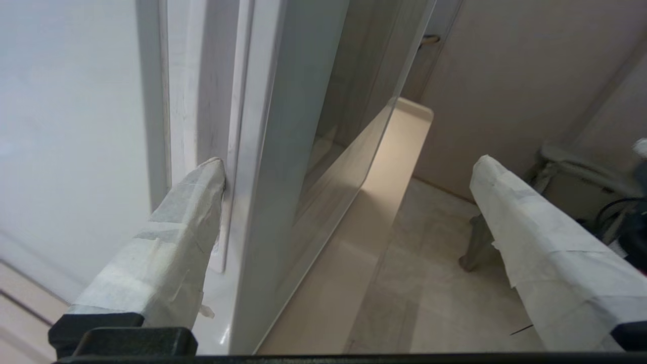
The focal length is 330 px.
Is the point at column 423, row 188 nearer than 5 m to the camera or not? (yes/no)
Yes

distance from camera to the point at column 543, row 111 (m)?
1.80

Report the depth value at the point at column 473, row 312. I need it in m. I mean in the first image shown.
1.59

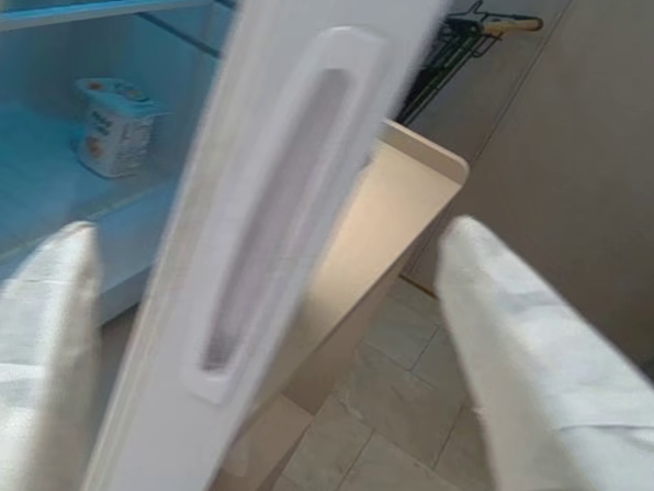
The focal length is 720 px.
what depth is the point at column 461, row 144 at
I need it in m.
2.24

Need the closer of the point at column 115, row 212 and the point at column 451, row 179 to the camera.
point at column 115, row 212

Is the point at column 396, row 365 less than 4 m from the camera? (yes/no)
Yes

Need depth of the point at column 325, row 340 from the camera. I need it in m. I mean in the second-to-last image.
0.33

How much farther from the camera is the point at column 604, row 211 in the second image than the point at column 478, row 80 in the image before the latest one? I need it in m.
0.30

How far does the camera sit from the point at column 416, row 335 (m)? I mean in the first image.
1.40

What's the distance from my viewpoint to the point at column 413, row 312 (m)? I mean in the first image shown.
1.49

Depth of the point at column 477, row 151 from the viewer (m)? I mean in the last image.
2.23

